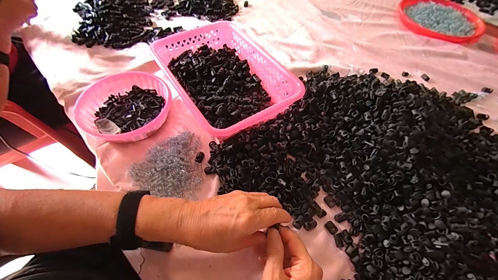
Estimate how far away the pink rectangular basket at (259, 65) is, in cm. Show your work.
Opposite edges: (197, 27), (262, 122)
True size ≈ 25.4 cm
Size in pixels = √((262 - 197)² + (122 - 27)²) = 115 px
Focal length ≈ 220 px
Distance = focal length × true size / size in pixels = 220 × 25.4 / 115 = 48.6 cm
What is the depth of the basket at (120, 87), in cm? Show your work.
Opposite edges: (74, 106), (170, 106)
True size ≈ 19.4 cm
Size in pixels = 170 - 74 = 96 px
Distance = focal length × true size / size in pixels = 220 × 19.4 / 96 = 44.5 cm
